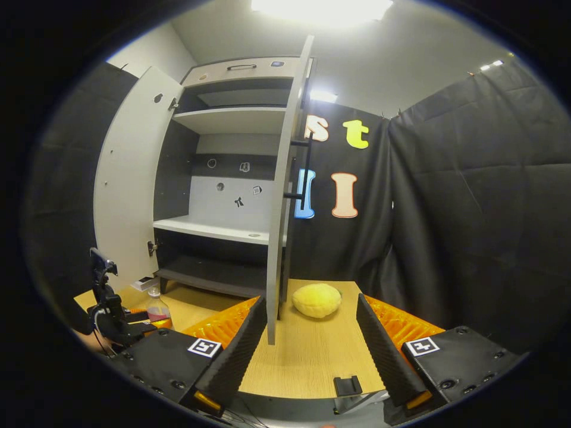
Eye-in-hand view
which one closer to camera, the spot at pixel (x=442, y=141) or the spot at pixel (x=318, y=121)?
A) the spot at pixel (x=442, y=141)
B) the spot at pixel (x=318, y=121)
A) the spot at pixel (x=442, y=141)
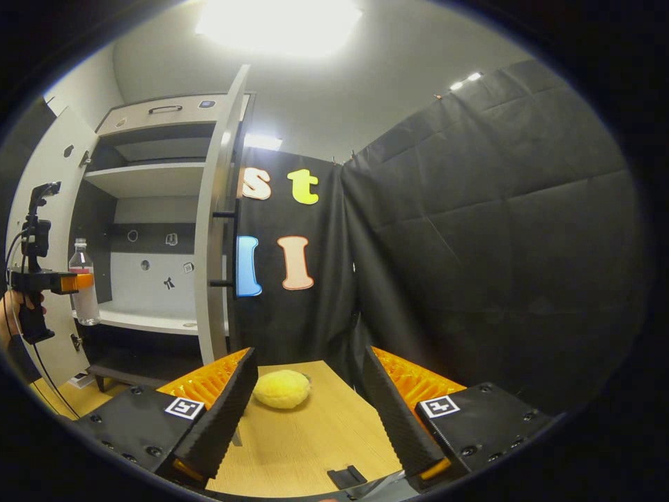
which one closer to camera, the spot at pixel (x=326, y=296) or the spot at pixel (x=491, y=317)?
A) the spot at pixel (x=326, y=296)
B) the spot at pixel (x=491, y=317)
B) the spot at pixel (x=491, y=317)
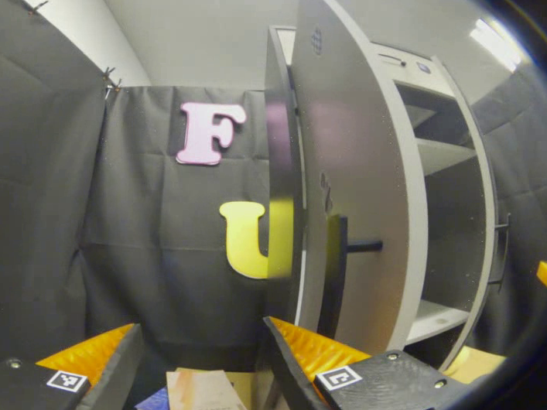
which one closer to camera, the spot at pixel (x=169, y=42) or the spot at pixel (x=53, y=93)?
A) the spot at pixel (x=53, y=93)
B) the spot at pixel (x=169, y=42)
A) the spot at pixel (x=53, y=93)
